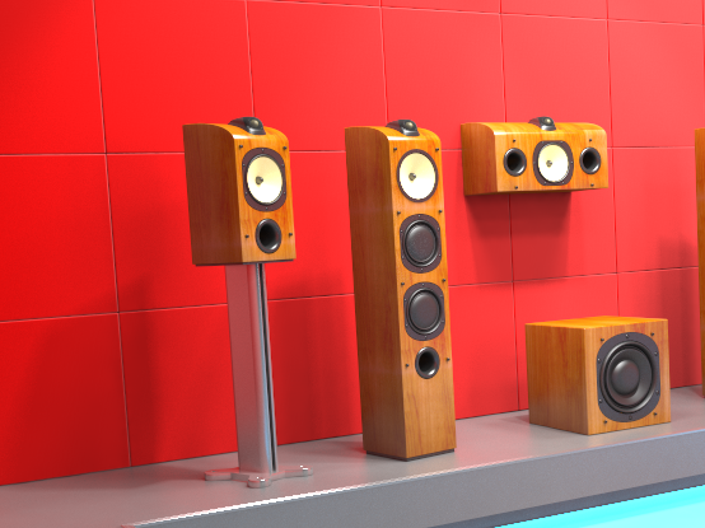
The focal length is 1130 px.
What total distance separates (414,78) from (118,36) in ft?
3.46

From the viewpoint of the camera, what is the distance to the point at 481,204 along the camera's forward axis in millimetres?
4221

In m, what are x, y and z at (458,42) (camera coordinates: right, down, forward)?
(0.39, -0.81, 4.18)

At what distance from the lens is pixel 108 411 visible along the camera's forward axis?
3618 mm

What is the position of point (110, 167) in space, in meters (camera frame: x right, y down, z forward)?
(-0.76, -0.30, 3.63)

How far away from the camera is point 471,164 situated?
4.13 metres

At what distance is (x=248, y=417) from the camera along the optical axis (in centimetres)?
333

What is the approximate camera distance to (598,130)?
4185mm

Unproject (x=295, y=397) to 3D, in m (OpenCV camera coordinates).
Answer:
(-0.19, 0.46, 3.89)

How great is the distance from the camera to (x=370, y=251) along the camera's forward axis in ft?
11.6

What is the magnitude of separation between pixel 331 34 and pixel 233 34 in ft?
1.16

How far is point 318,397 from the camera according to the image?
3932mm

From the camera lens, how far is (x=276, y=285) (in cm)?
387

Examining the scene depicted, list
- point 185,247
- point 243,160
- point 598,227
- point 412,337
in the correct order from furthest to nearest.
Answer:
point 598,227 → point 185,247 → point 412,337 → point 243,160

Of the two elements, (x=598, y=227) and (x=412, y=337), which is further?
(x=598, y=227)

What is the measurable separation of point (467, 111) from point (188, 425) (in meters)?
1.53

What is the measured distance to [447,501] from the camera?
3241mm

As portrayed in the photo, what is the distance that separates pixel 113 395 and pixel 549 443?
140 centimetres

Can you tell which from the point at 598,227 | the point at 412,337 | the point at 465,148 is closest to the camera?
the point at 412,337

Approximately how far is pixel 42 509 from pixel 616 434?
182 cm

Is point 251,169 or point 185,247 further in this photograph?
point 185,247

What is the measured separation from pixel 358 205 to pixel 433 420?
2.34 ft

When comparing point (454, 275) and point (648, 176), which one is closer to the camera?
point (454, 275)
